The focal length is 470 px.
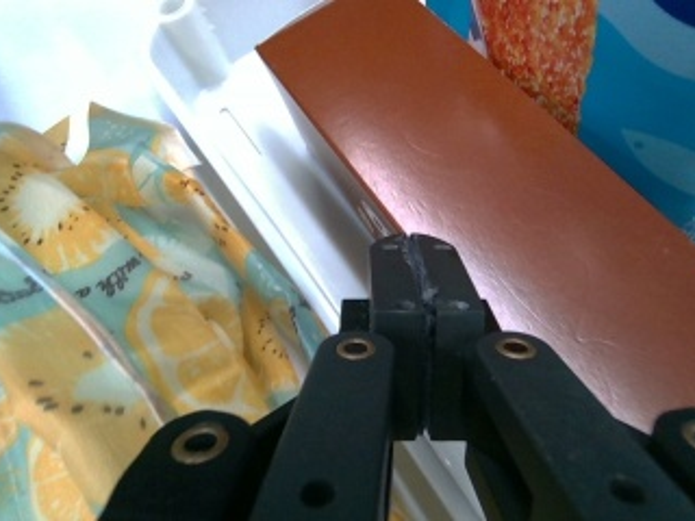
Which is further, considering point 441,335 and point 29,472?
point 29,472

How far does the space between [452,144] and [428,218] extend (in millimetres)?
19

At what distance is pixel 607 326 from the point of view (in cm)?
8.5

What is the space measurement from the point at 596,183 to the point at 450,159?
0.102 ft

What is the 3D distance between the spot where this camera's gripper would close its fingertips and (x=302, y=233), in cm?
7.5

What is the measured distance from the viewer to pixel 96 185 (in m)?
0.146

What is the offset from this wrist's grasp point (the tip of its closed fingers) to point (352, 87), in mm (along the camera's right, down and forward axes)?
(-15, -50, 8)

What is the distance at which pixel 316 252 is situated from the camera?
6.81 inches

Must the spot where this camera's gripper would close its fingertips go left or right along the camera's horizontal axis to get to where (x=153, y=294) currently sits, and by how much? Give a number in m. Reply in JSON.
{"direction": "left", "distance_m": 0.062}

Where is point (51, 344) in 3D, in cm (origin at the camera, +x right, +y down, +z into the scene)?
(-5.6, 1.6, 9.3)

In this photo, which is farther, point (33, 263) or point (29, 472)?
point (29, 472)

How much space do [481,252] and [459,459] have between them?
0.066m

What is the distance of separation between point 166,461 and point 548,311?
0.069m

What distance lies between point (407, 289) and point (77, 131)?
12.4 centimetres

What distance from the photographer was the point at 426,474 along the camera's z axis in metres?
0.130

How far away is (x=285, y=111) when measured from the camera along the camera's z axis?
203 millimetres

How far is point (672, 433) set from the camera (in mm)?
53

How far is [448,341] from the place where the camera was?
0.236 ft

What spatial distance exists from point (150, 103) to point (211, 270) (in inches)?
4.54

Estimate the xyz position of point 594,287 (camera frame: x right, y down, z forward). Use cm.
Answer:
(4.8, 0.5, 8.8)

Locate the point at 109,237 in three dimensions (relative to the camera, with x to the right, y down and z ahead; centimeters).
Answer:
(-5.7, -0.6, 11.8)

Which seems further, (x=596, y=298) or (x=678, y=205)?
(x=678, y=205)

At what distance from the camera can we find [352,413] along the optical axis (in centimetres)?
5.6

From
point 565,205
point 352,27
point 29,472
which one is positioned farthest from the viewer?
point 29,472

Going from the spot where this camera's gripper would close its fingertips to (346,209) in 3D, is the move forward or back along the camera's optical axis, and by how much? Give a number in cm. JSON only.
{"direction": "forward", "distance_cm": 6.6}

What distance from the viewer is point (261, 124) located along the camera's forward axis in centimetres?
20.3

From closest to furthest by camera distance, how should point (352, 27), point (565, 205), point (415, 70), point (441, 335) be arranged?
point (441, 335), point (565, 205), point (415, 70), point (352, 27)
